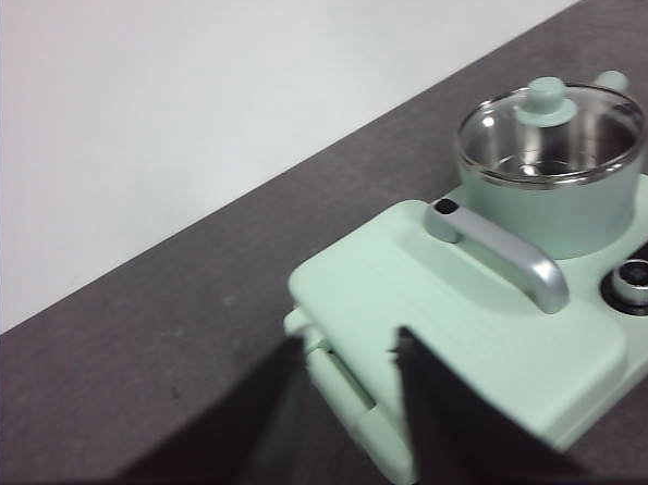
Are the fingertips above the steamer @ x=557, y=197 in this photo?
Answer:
No.
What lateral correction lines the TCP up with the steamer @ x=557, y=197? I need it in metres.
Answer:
0.160 m right.
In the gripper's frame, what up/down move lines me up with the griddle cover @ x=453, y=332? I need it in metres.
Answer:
0.133 m down.
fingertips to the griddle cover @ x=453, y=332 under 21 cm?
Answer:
No.
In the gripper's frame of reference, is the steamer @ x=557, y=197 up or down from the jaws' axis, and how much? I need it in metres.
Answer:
0.046 m down.
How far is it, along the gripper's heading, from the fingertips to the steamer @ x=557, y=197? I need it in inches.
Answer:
Approx. 10.5 in.
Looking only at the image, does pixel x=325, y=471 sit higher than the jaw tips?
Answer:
No.
